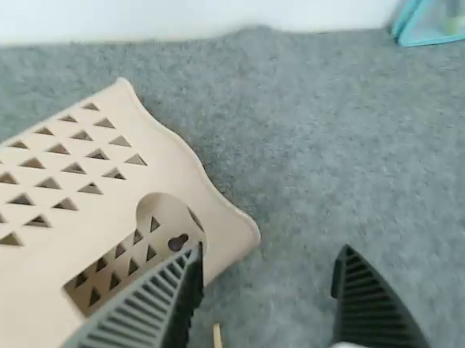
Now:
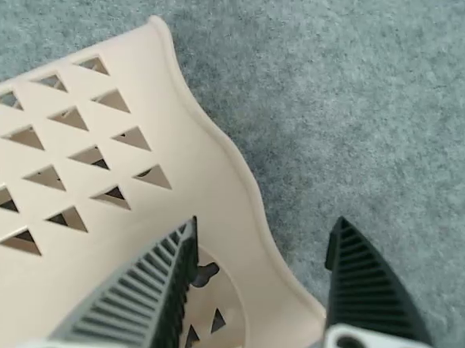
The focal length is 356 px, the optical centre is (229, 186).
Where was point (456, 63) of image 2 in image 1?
[389, 131]
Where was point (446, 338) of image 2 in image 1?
hidden
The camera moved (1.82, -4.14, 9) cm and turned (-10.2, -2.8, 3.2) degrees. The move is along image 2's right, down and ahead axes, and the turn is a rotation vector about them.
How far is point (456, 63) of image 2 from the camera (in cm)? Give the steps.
Same point in image 1: (389, 131)
Lens distortion: small
Without the rotation = (389, 131) rotated by (10.2, 2.8, -3.2) degrees = (413, 51)
Parallax in x = 413 − 456 = -43 px
Pixels from centre = 413 − 229 = 184 px
Depth = (focal length × move right − pixels from centre × move ahead) / parallax = (356 × 1.82 − 184 × 9) / (-43) = (647.92 − 1656) / (-43) = -1008.08 / (-43) = 23.4 cm
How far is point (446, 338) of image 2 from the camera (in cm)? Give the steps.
Same point in image 1: hidden, so can't triangulate
Depth ≈ 19.6 cm
